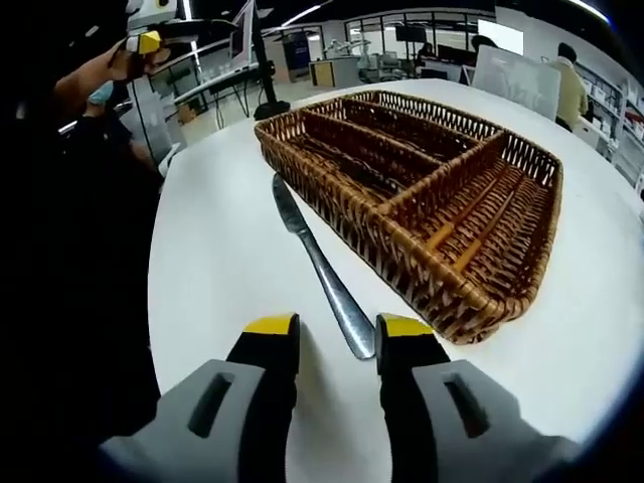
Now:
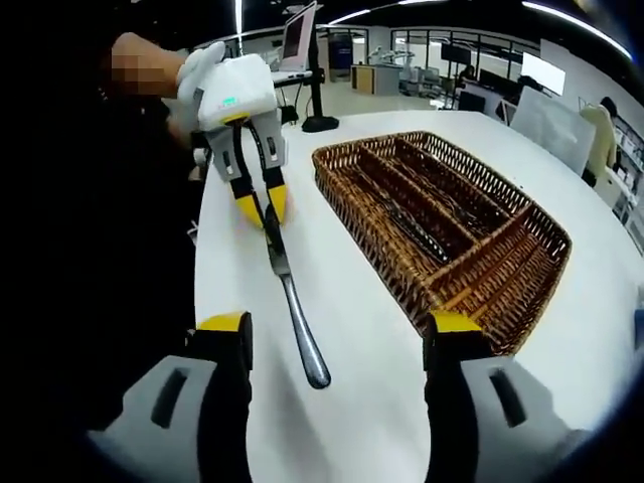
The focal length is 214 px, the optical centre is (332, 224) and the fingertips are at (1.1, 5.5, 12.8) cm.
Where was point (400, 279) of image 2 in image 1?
[353, 220]
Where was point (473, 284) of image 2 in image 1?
[455, 220]
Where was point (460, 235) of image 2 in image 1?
[422, 164]
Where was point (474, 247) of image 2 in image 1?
[441, 167]
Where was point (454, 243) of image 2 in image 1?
[417, 176]
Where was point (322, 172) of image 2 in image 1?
[267, 142]
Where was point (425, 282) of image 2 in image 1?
[377, 209]
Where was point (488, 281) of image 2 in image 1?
[474, 215]
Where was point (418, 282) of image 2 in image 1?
[367, 210]
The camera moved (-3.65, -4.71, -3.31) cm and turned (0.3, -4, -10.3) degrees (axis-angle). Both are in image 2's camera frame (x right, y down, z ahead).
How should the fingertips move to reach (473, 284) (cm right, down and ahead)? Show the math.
Same point in image 1: (455, 220)
Lens distortion: too large to triangulate
Depth by eye ≈ 18.6 cm
Right of the camera ≈ 15.1 cm
Down from the camera ≈ 6.4 cm
Offset = (right, down, depth) - fingertips = (15.1, 6.4, 18.6) - (1.1, 5.5, 12.8) = (14.0, 0.9, 5.8) cm
Between the fingers? no
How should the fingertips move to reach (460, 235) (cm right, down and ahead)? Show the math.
Same point in image 1: (422, 164)
Lens distortion: too large to triangulate
Depth by eye ≈ 19.5 cm
Right of the camera ≈ 13.4 cm
Down from the camera ≈ 1.2 cm
Offset = (right, down, depth) - fingertips = (13.4, 1.2, 19.5) - (1.1, 5.5, 12.8) = (12.3, -4.3, 6.7) cm
Between the fingers? no
